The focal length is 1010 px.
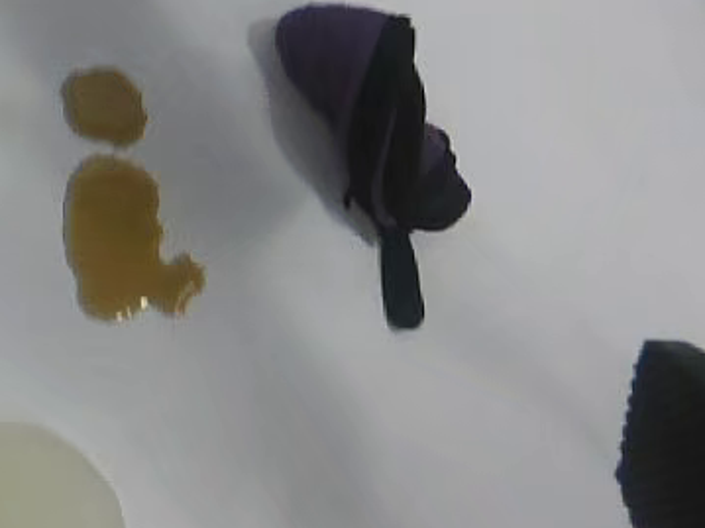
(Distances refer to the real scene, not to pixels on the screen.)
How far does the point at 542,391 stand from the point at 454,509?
2.76 inches

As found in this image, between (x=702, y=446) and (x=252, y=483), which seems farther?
(x=252, y=483)

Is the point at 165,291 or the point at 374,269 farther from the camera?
the point at 374,269

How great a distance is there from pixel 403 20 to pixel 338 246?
0.275 ft

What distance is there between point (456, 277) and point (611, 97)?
0.496ft

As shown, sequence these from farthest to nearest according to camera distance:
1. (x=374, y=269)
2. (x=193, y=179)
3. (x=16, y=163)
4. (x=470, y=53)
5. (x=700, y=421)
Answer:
(x=470, y=53)
(x=374, y=269)
(x=193, y=179)
(x=16, y=163)
(x=700, y=421)

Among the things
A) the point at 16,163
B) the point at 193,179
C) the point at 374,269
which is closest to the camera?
the point at 16,163

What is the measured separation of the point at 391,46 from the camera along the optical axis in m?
0.35

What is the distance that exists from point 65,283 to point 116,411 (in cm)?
4.0

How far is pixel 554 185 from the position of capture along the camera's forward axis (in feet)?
1.48

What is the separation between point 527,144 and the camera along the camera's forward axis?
446 mm

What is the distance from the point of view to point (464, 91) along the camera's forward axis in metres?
0.43

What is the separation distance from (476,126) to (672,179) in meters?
0.14

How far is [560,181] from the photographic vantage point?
1.493ft

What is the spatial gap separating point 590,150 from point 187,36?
0.21 m

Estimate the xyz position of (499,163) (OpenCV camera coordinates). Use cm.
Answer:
(6.2, -4.3, 43.2)

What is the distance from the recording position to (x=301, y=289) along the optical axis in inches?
13.84

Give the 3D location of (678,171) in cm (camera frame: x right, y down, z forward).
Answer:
(16.1, -4.7, 51.6)

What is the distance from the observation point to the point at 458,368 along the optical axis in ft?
1.28

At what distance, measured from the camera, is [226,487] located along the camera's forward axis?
12.44 inches

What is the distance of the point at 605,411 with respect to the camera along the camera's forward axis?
442 millimetres

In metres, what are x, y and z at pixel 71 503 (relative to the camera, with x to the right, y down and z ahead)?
(-0.077, 0.066, 0.282)

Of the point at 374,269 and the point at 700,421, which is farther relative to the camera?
the point at 374,269
